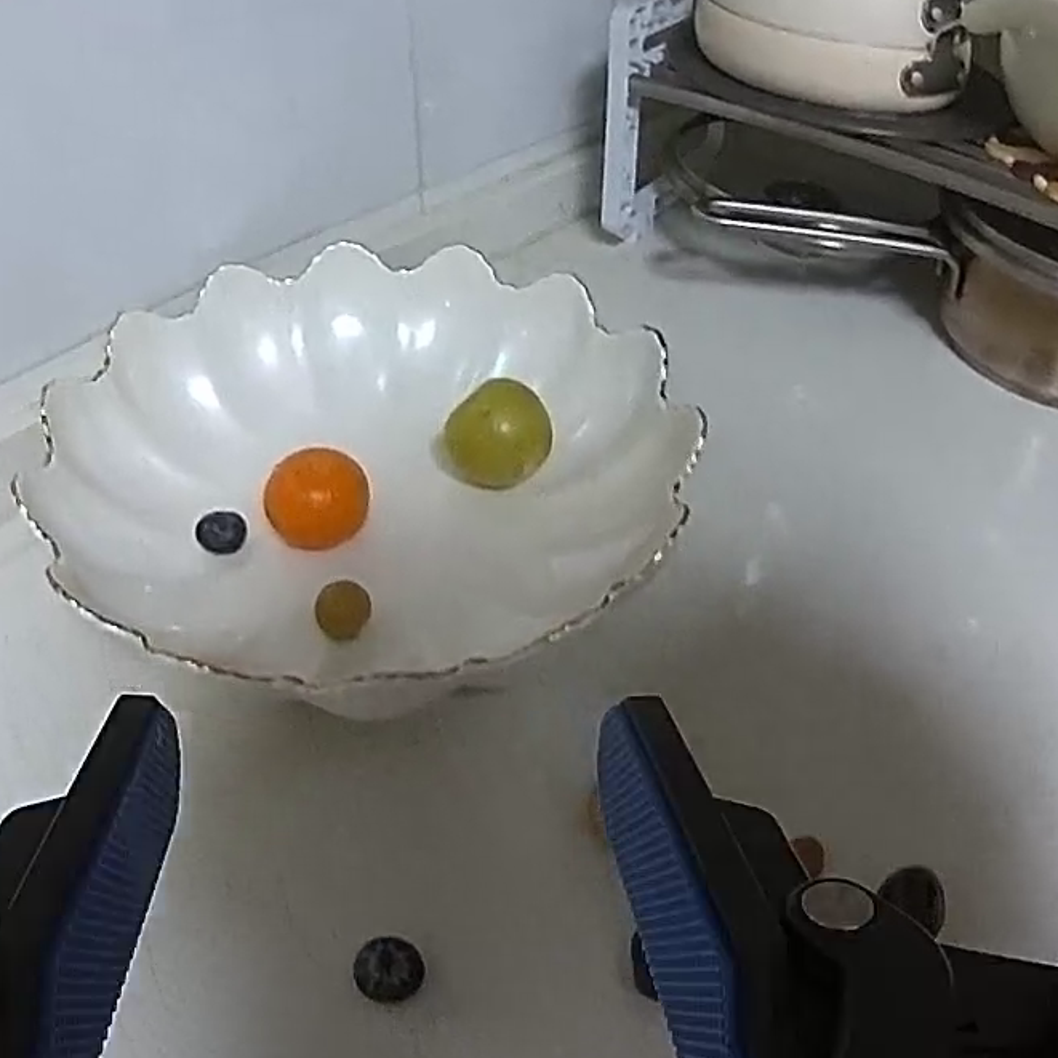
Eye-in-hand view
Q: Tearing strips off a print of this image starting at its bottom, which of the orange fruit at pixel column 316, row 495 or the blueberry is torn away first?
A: the blueberry
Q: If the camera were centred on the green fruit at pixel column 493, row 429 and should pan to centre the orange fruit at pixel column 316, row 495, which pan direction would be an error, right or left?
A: right
